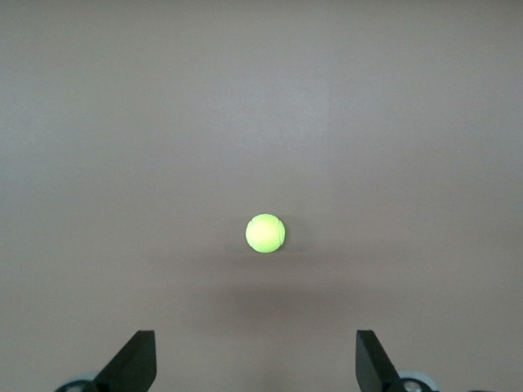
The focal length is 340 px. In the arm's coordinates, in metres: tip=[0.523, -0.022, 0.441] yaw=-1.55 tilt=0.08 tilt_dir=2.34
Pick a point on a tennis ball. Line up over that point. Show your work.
Tennis ball: pixel (265, 234)
Spot straight below the gripper: (287, 206)
Offset right in the image ≈ -0.035 m
Offset up in the image ≈ -0.039 m
Image right, in the arm's axes = (cos(yaw), sin(yaw)) = (cos(-1.55), sin(-1.55)) = (0.021, -1.000)
Image up, in the arm's axes = (-sin(yaw), cos(yaw)) = (1.000, 0.021)
Move = offset right · image right + offset up · image up = -0.035 · (0.021, -1.000) + (-0.039) · (1.000, 0.021) = (-0.040, 0.034) m
Goal = tip + move = (0.523, -0.022) + (-0.040, 0.034) = (0.483, 0.012) m
Distance to move = √((-0.040)² + 0.034²) = 0.052 m
Lined up before the move (within 0.02 m)? 0.052 ≥ 0.02, so no
